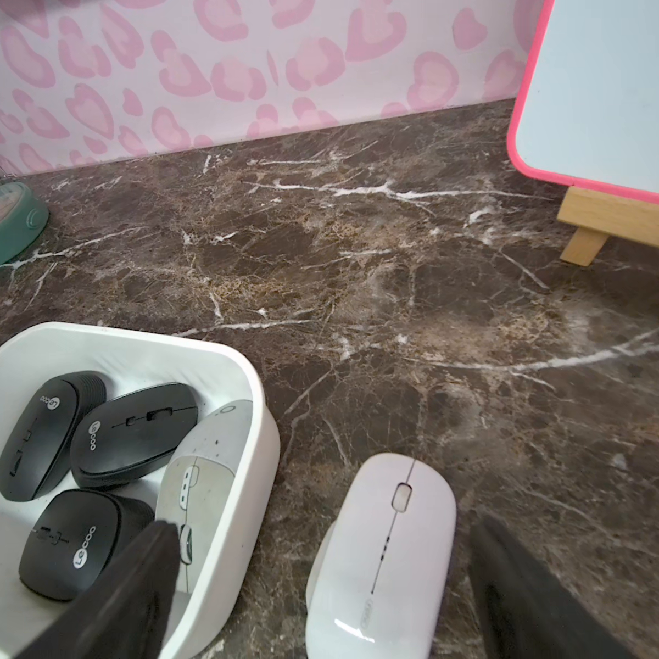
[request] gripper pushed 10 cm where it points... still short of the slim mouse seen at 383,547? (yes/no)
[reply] No.
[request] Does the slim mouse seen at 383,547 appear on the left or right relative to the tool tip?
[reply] right
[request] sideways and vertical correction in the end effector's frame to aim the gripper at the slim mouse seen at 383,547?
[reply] 3.1 cm right / 8.2 cm down.
